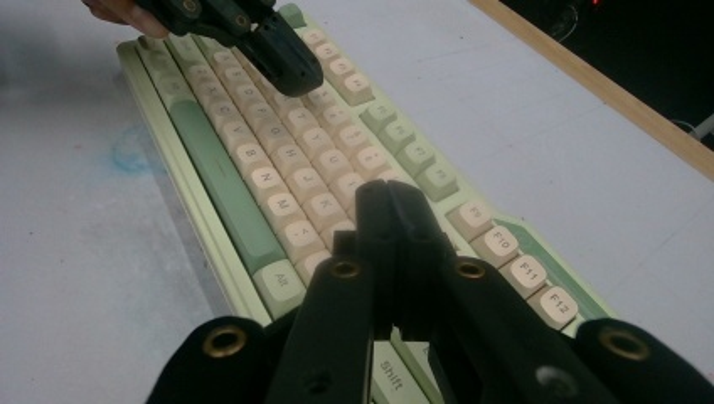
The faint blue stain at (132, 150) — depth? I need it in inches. 8.7
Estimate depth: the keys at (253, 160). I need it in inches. 7.6
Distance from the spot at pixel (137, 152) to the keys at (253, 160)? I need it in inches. 3.3
